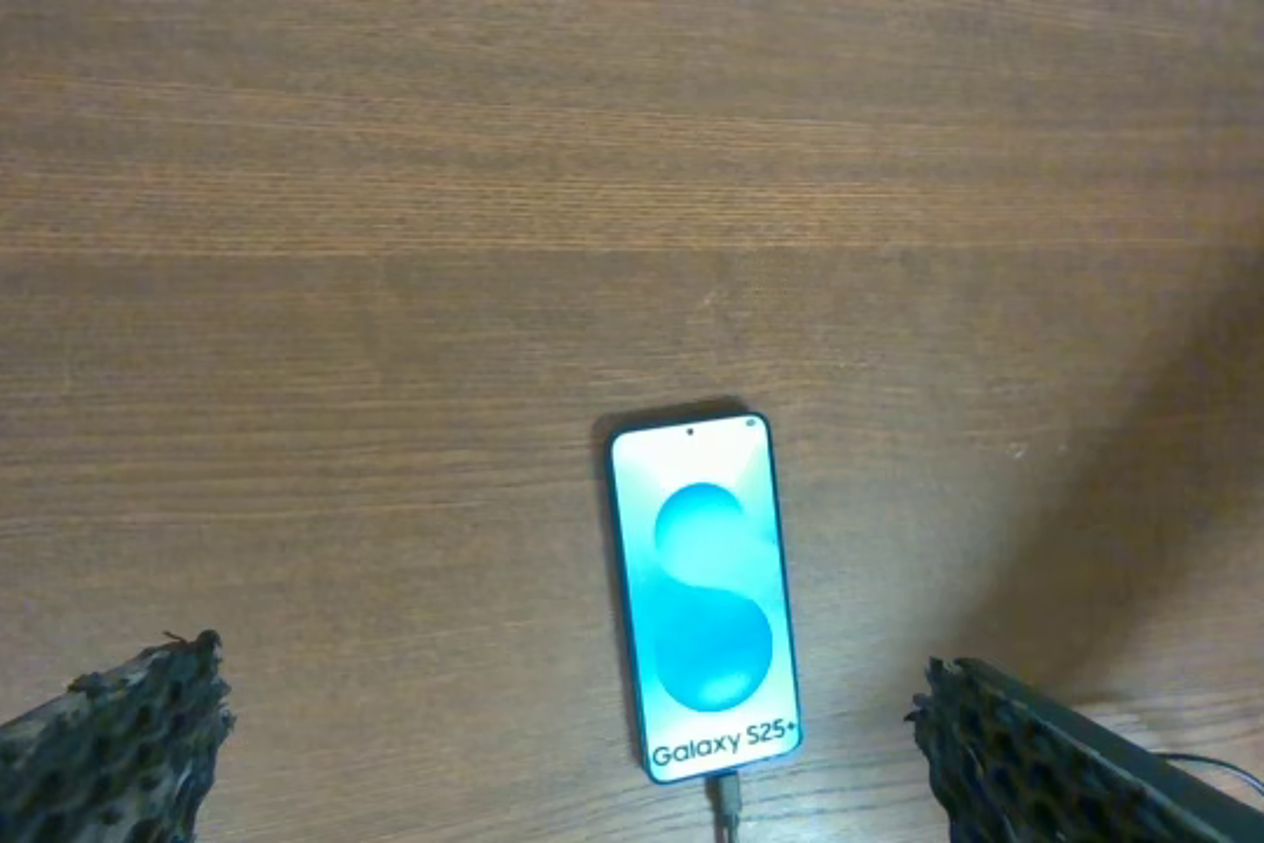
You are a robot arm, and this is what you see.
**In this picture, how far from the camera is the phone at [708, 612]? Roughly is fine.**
0.33 m or so.

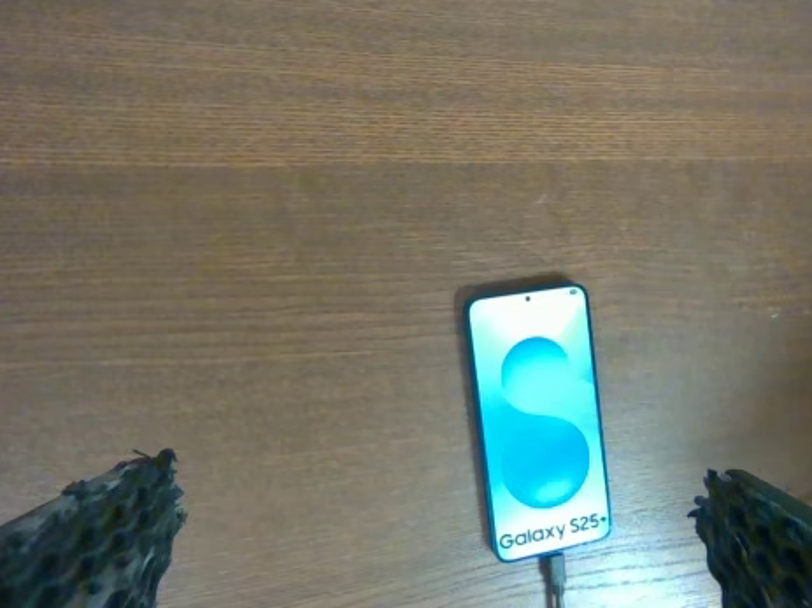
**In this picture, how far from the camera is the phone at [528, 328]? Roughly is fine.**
0.33 m or so.

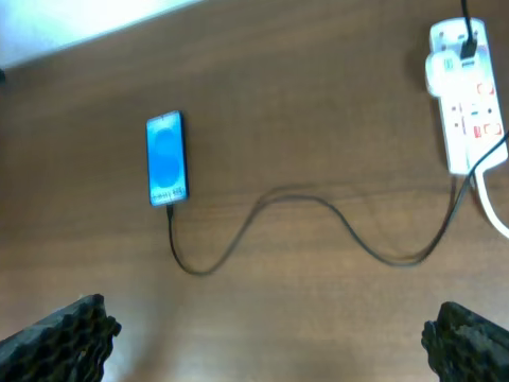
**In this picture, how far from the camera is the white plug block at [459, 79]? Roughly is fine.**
0.42 m or so.

